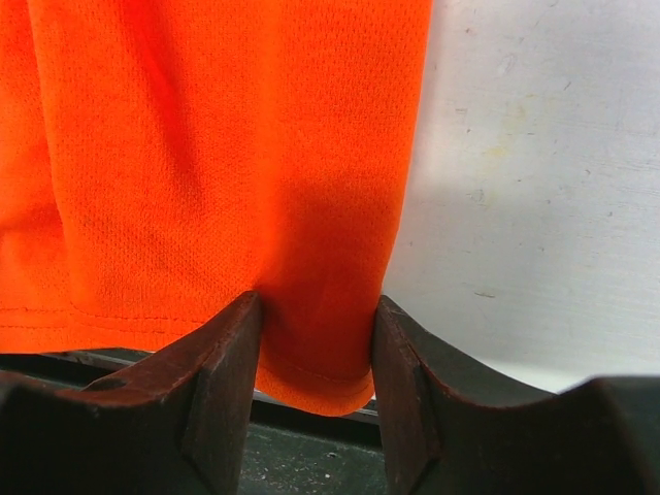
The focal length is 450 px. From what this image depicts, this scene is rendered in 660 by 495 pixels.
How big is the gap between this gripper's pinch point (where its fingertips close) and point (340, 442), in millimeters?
74

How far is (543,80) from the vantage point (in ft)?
0.35

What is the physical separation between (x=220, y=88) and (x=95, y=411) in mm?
96

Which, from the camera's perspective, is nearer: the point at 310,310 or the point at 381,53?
the point at 381,53

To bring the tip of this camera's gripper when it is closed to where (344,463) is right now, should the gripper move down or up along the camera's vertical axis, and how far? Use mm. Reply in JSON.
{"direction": "down", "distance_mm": 74}

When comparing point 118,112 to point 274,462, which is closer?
point 118,112

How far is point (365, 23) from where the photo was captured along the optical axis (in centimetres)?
10.0

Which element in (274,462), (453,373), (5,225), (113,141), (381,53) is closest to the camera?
(453,373)

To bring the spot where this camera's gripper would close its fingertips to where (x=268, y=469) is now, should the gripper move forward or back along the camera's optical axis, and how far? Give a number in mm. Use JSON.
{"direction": "forward", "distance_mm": 52}

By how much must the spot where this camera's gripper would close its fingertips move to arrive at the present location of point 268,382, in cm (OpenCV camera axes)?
(-1.5, 2.7, 0.0)

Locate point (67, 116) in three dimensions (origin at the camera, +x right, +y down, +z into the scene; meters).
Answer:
(-0.072, -0.036, 0.120)

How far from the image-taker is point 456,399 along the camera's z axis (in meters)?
0.06

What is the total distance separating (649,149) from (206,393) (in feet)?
0.38

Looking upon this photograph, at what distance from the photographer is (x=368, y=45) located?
0.10 m

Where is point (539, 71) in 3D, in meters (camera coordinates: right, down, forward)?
(0.050, -0.042, 0.107)

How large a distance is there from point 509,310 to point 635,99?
0.216 feet

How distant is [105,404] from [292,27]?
91 mm

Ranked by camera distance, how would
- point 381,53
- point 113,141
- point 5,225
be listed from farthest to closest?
point 5,225 → point 113,141 → point 381,53

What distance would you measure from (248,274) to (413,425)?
0.08 m

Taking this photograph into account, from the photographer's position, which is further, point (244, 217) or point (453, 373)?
point (244, 217)

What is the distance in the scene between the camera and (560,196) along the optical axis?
0.391ft

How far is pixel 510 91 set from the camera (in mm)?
110

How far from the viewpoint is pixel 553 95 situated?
0.356ft

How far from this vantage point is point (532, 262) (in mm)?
129

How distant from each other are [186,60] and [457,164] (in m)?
0.08

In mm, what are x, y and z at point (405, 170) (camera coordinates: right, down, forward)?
(20, -20, 117)

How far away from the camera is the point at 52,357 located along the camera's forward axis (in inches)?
7.46
